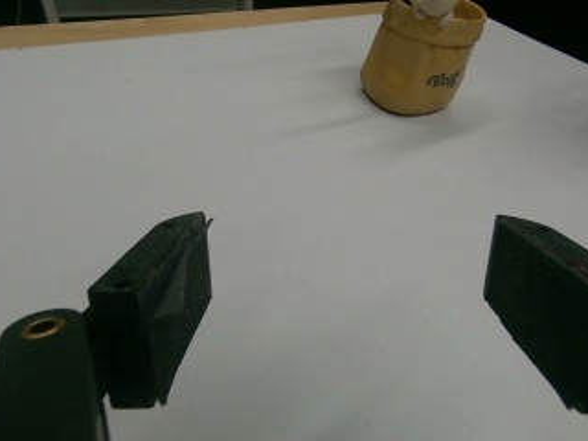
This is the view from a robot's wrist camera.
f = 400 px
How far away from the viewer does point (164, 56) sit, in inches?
13.7

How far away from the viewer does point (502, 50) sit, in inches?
19.1

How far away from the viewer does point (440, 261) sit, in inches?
8.6

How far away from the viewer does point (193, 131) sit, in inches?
10.8

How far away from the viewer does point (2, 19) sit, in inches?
59.7

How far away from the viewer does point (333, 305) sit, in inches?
7.5

